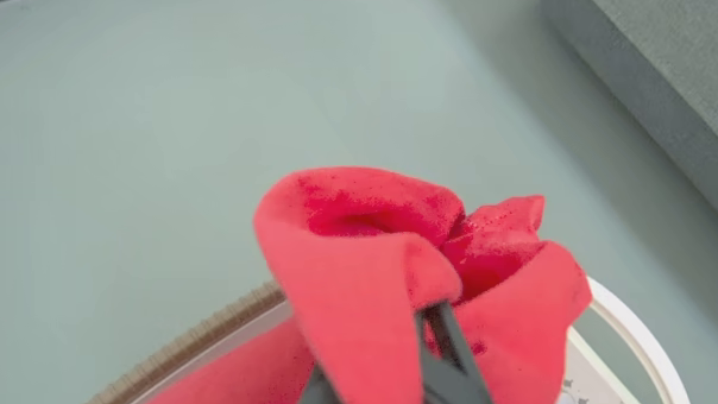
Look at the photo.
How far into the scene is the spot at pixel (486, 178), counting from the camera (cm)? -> Approximately 50.3 cm.
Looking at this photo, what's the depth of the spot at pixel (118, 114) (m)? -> Roughly 0.494 m from the viewpoint.
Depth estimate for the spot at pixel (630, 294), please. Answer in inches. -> Close to 18.3 in.
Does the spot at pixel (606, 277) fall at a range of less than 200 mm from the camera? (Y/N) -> N
